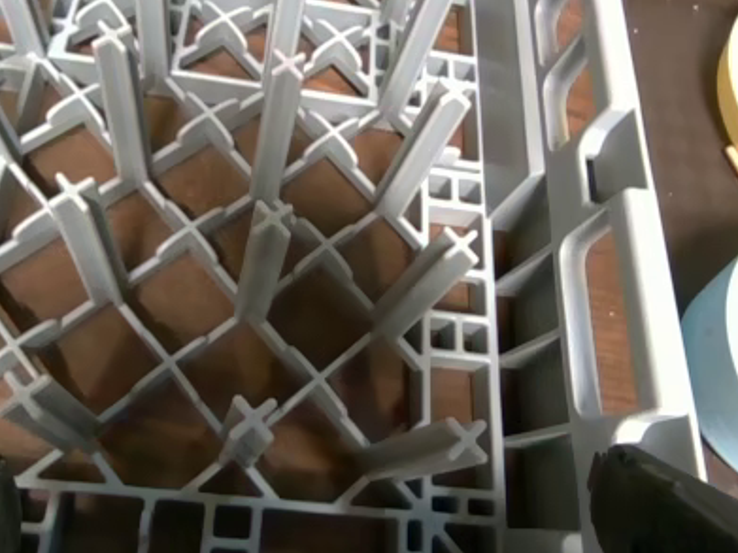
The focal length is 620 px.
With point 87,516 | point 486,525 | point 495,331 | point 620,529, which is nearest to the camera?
point 620,529

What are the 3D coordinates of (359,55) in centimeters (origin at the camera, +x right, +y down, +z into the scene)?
(-0.6, -10.9, 30.3)

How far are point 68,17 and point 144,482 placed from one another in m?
0.207

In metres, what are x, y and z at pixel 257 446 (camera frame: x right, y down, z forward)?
(-0.031, 0.047, 0.169)

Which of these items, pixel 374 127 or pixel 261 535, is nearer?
pixel 261 535

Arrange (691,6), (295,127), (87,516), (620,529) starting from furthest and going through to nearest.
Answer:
(691,6) > (295,127) > (87,516) > (620,529)

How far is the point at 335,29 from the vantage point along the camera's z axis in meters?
0.296

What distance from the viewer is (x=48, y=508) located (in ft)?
0.650

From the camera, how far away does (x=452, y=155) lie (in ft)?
0.934

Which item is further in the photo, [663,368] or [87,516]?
[87,516]

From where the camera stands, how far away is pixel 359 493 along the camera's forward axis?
0.231m

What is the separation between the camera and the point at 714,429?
10.39 inches

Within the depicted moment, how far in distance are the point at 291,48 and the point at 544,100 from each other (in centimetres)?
10.3

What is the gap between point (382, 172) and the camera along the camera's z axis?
28.9cm

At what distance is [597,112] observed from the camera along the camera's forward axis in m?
0.212

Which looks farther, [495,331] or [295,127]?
[295,127]

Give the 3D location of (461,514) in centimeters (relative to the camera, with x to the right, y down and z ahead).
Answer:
(3.3, 8.7, 23.1)

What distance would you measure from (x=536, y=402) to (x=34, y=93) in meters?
0.244

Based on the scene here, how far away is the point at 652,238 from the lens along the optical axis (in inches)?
7.27

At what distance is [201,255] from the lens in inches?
9.53

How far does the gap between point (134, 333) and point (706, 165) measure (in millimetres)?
298

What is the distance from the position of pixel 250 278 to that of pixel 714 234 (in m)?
0.242

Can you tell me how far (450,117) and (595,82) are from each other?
0.169ft
